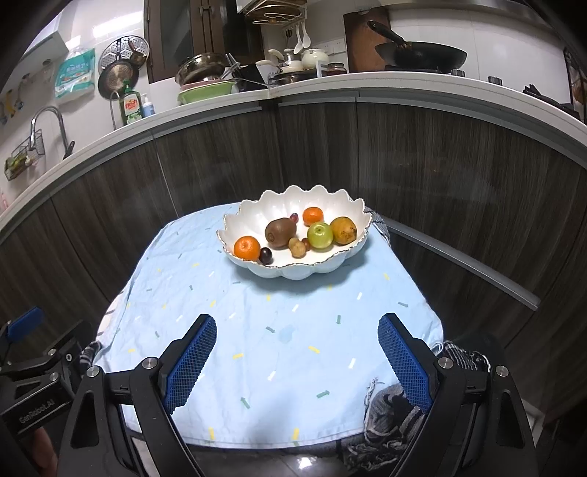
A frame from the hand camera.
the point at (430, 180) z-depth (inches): 16.9
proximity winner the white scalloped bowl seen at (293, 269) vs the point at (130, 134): white scalloped bowl seen at (293, 269)
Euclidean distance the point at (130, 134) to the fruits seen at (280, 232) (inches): 21.6
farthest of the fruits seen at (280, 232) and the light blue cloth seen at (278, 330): fruits
